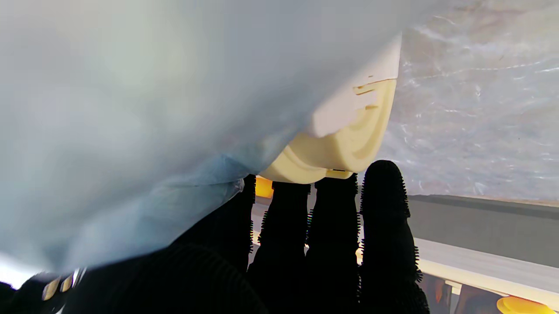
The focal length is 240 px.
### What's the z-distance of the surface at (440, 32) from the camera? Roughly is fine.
approx. 0.11 meters

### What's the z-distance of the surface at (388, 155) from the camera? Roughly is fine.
approx. 0.29 meters

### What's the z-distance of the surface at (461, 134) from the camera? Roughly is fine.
approx. 0.20 meters

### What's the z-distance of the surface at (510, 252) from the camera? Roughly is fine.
approx. 0.34 meters

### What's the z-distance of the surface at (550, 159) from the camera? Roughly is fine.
approx. 0.20 meters

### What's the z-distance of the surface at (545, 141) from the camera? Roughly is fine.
approx. 0.18 meters

